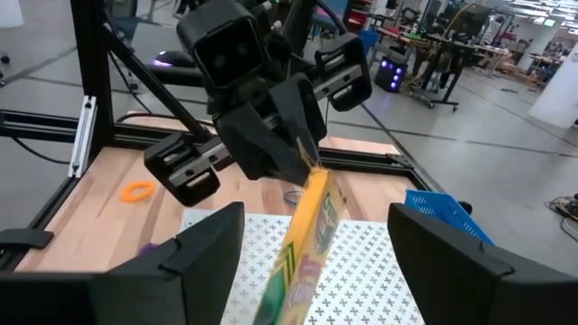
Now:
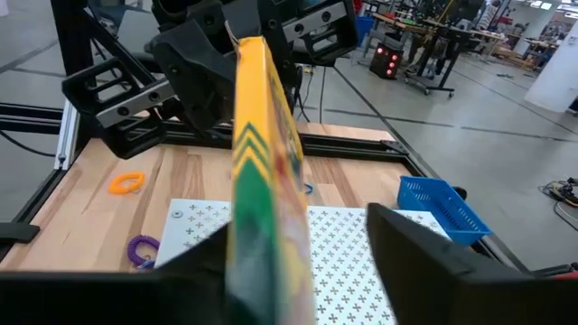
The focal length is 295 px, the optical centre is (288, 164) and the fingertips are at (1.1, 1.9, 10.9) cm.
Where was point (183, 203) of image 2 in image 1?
[197, 213]
